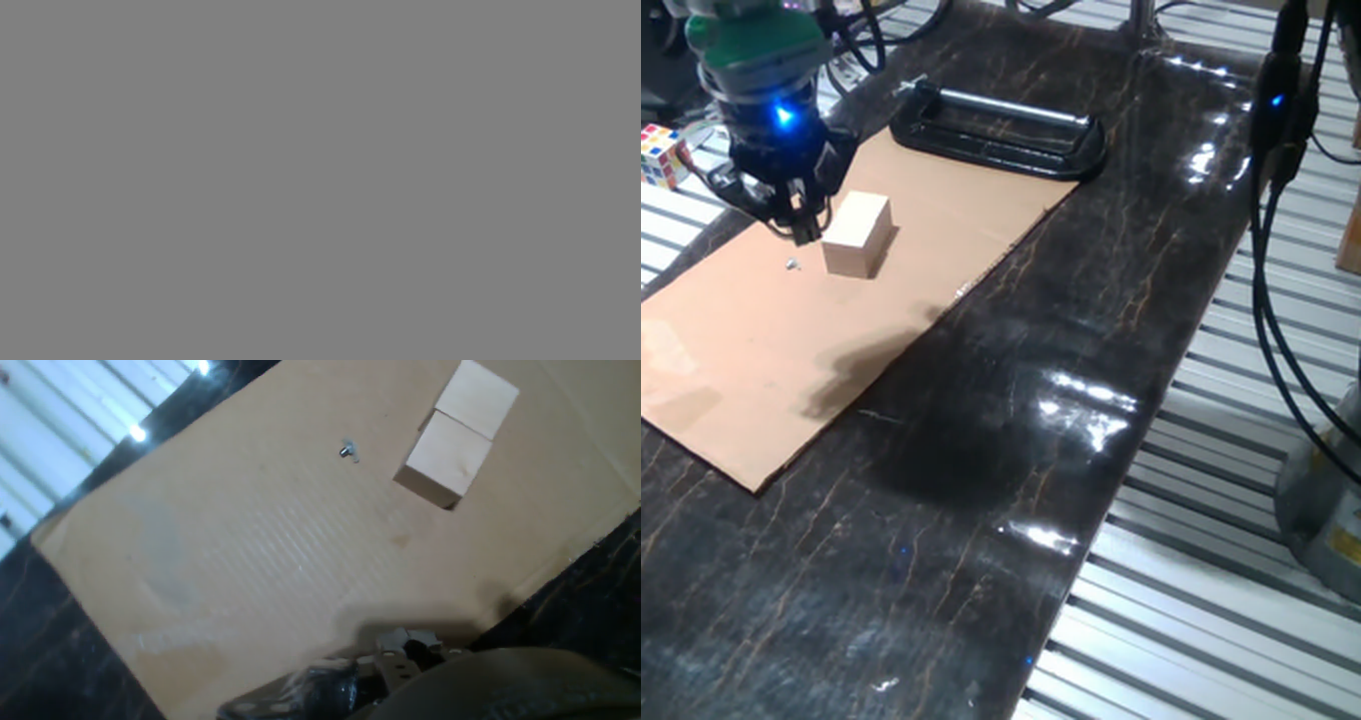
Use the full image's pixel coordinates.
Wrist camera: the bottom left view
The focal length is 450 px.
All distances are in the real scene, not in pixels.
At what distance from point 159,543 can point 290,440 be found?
140 millimetres

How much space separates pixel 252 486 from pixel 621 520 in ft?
1.055

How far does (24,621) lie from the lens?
0.370 metres

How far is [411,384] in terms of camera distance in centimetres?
39.8

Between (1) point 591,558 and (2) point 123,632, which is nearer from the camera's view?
(2) point 123,632

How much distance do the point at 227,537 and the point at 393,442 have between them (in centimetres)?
16.4

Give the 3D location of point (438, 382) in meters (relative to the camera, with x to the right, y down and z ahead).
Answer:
(0.097, -0.141, 0.400)

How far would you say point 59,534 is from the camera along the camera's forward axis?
1.224 ft

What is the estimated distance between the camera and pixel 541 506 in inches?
15.50

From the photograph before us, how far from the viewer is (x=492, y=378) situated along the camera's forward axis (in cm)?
35.1

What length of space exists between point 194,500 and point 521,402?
0.297 metres

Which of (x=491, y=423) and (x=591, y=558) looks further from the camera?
(x=591, y=558)

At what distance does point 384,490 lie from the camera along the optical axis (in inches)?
15.30

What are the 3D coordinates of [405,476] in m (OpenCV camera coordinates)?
(0.064, -0.054, 0.364)

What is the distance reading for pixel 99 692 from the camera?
367 mm

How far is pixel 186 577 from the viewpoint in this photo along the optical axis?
1.229ft

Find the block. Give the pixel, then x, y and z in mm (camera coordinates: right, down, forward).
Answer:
(456, 434), at (97, -82, 343)

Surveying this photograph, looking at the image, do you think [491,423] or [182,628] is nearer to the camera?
[491,423]
